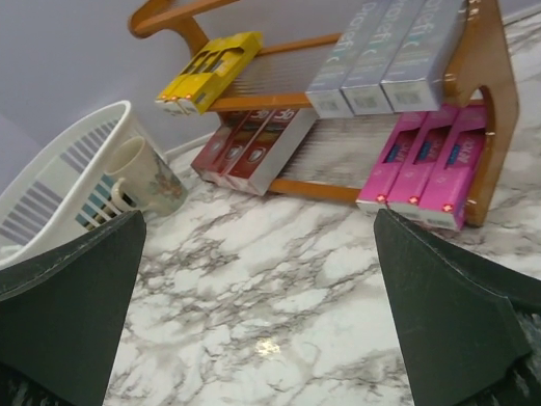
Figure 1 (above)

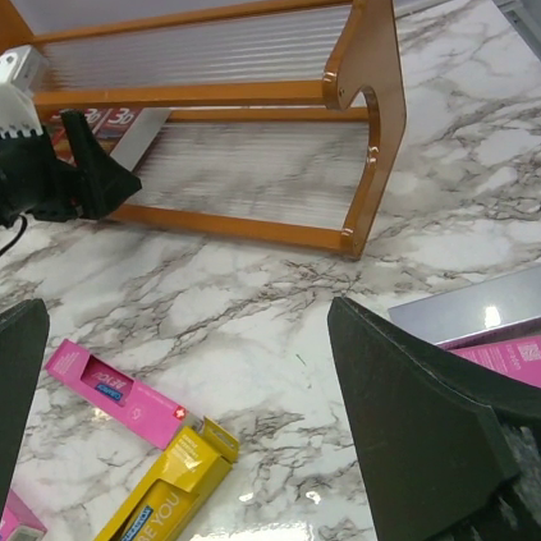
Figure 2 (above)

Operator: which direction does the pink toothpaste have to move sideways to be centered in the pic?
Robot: right
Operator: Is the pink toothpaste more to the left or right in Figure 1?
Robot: right
